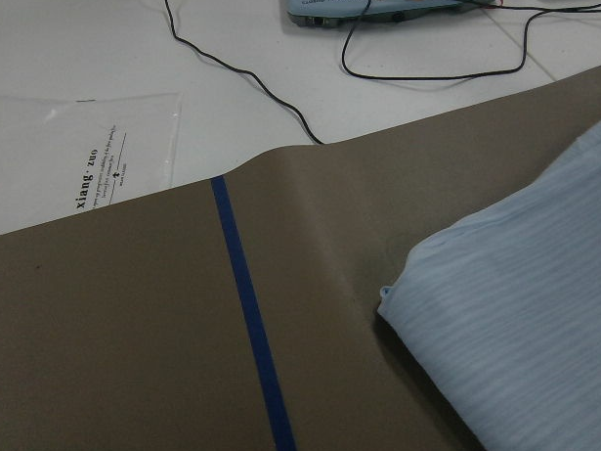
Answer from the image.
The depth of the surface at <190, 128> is 21.2 inches.
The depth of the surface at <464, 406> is 9.3 inches.
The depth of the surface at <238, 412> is 9.7 inches.
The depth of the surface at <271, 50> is 24.3 inches.
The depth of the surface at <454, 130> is 14.0 inches.
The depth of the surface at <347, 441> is 9.2 inches.
